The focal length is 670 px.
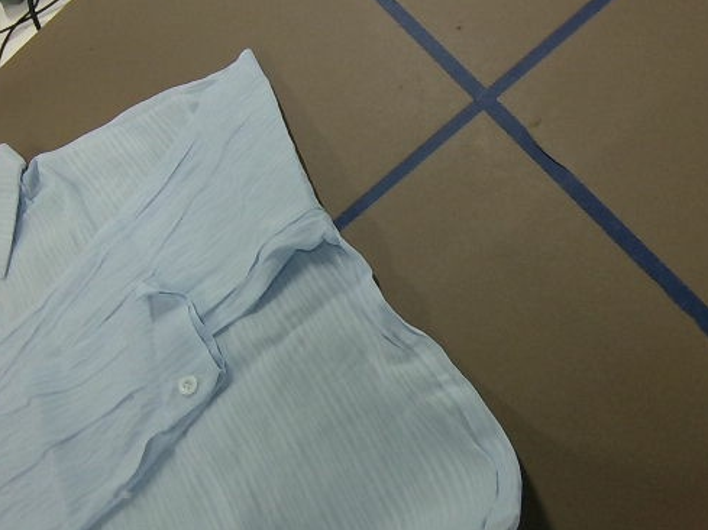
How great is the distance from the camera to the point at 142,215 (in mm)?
509

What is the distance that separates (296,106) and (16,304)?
10.73 inches

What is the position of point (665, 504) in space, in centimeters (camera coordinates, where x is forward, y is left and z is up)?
(30.1, -14.3, -11.0)

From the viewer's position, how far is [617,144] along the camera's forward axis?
368mm

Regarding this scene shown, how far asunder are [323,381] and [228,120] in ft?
0.71

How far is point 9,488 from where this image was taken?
47.3 centimetres

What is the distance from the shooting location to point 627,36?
38.7 centimetres

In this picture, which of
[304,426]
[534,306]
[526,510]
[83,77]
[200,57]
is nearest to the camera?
[526,510]

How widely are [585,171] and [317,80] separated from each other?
207mm

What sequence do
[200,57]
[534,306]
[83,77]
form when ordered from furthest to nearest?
[83,77] > [200,57] > [534,306]

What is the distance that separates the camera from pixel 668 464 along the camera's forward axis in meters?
0.31

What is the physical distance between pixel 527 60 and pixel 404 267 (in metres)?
0.15

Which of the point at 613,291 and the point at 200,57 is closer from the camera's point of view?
the point at 613,291

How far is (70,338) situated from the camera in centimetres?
49.8

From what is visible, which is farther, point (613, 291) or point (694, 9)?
point (694, 9)

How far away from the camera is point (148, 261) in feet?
1.60

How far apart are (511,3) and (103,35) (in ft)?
1.23

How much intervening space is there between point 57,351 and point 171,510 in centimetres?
16.2

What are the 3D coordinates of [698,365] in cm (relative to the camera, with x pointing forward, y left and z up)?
(31.4, -16.5, -4.8)

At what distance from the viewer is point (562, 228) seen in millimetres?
366

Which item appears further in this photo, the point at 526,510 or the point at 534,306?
the point at 534,306

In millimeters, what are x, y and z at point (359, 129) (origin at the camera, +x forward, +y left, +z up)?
(449, -4, 91)

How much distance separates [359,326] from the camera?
1.292ft
